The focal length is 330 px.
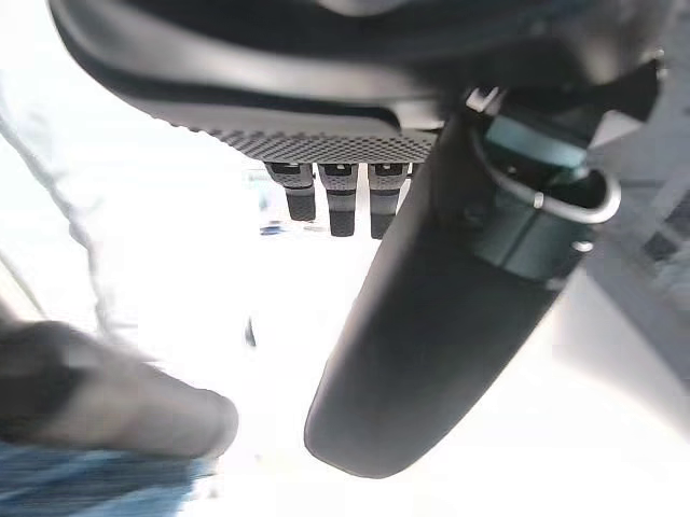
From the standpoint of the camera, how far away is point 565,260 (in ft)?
0.201

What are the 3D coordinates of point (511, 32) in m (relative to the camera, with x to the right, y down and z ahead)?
(0.020, -0.031, 0.043)

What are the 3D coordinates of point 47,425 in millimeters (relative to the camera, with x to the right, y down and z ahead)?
(-72, 36, 74)

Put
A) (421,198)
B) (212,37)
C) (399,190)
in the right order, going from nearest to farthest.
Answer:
(212,37), (421,198), (399,190)

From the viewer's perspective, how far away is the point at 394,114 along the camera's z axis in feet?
0.198

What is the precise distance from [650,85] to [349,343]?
0.248 ft

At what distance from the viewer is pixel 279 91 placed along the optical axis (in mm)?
54

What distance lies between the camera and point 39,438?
7.5 cm

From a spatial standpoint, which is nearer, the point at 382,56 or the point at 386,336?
the point at 382,56

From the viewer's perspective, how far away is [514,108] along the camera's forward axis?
52 millimetres

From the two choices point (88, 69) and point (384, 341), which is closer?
point (88, 69)

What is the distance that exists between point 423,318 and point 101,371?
0.085 metres

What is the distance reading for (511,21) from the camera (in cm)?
4.2

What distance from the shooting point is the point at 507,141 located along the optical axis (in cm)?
5.3

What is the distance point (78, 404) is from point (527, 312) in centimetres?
10.6

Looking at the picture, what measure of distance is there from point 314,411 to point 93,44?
0.327 feet

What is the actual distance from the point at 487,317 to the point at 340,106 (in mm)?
50

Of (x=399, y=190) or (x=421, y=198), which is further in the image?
(x=399, y=190)

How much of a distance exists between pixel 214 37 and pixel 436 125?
0.039m

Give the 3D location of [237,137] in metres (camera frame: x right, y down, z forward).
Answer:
(-0.027, -0.029, 0.071)

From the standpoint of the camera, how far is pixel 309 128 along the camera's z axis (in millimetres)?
65

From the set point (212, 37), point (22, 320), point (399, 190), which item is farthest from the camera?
point (22, 320)

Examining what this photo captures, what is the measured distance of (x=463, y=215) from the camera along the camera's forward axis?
0.062 meters
